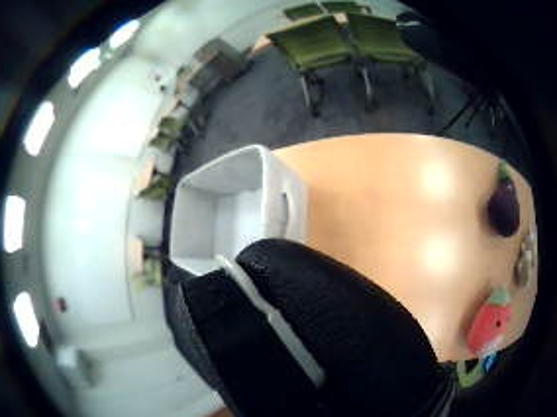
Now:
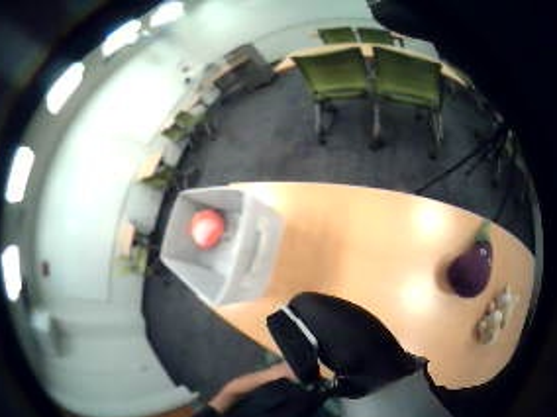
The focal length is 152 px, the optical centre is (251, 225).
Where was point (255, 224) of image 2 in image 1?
[280, 184]
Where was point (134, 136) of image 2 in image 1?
[123, 151]
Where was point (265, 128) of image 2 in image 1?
[253, 113]
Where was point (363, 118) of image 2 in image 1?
[350, 84]
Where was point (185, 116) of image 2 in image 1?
[168, 121]
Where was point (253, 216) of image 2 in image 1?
[276, 174]
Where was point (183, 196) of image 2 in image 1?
[183, 185]
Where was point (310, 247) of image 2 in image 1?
[344, 208]
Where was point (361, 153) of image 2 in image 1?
[359, 118]
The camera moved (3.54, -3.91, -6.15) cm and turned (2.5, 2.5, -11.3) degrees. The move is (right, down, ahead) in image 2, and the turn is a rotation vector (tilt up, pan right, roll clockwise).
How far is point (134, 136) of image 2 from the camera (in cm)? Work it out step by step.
In image 1: (123, 151)
Lens distortion: too large to triangulate
Estimated depth ≈ 199.9 cm
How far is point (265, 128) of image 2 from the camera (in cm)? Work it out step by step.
In image 1: (253, 113)
Lens distortion: too large to triangulate
Estimated depth ≈ 171.7 cm
